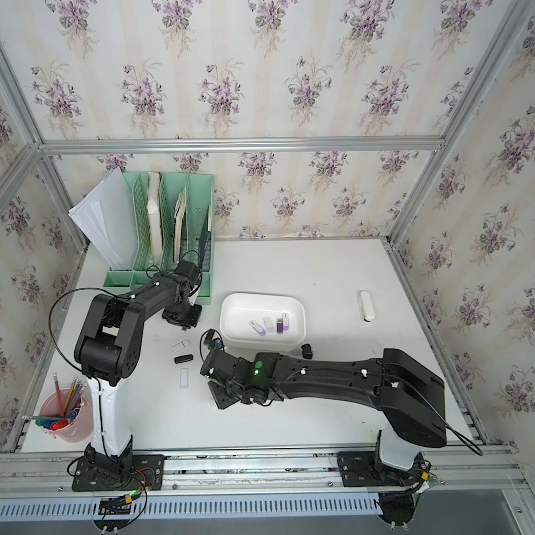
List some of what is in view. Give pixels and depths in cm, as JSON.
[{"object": "white silver usb drive", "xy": [164, 366], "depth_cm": 91.3}, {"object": "beige notebook in organizer", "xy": [180, 208], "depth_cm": 102.0}, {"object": "aluminium frame rail", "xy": [432, 143], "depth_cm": 96.8}, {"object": "white book in organizer", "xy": [154, 197], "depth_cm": 96.6}, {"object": "white paper stack", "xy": [108, 215], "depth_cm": 96.6}, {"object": "pink pen cup", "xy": [67, 414], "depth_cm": 77.5}]
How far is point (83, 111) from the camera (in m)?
0.90
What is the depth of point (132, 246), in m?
1.08
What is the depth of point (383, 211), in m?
1.20
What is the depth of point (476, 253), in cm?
88.9
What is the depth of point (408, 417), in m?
0.42
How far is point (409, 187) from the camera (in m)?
1.10
